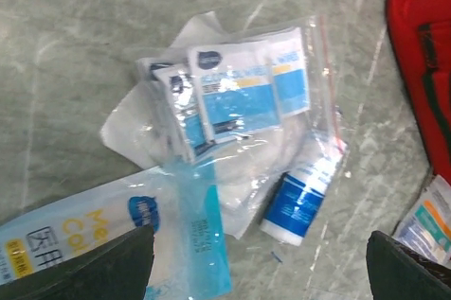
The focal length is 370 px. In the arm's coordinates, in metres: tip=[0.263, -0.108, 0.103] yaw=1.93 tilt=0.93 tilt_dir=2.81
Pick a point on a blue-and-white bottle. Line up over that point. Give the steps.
Blue-and-white bottle: at (299, 203)
Going straight down, the gripper lands at: (177, 201)
Offset right in the picture ≈ 0.083 m
Offset up in the picture ≈ -0.012 m
Picture right, in the arm's axes = (cos(yaw), sin(yaw)) = (cos(1.93), sin(1.93)) = (-0.352, 0.936)
Picture up, in the arm's axes = (-sin(yaw), cos(yaw)) = (-0.936, -0.352)
Move = offset right × picture right + offset up × picture up = 0.083 × (-0.352, 0.936) + (-0.012) × (-0.936, -0.352) = (-0.018, 0.082) m
Target = tip + move = (0.263, -0.108) + (-0.018, 0.082) = (0.245, -0.026) m
Distance to move = √((-0.018)² + 0.082²) = 0.084 m
Lined up before the move (within 0.02 m)? 0.084 ≥ 0.02, so no
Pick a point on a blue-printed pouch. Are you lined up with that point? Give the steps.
Blue-printed pouch: at (86, 237)
Going straight down, the gripper lands at: (177, 201)
Offset right in the picture ≈ -0.048 m
Offset up in the picture ≈ -0.010 m
Picture right, in the arm's axes = (cos(yaw), sin(yaw)) = (cos(1.93), sin(1.93)) = (-0.352, 0.936)
Picture up, in the arm's axes = (-sin(yaw), cos(yaw)) = (-0.936, -0.352)
Move = offset right × picture right + offset up × picture up = -0.048 × (-0.352, 0.936) + (-0.010) × (-0.936, -0.352) = (0.026, -0.041) m
Target = tip + move = (0.263, -0.108) + (0.026, -0.041) = (0.289, -0.149) m
Distance to move = √(0.026² + (-0.041)²) = 0.049 m
Lined up (within 0.02 m)? 0.049 ≥ 0.02, so no
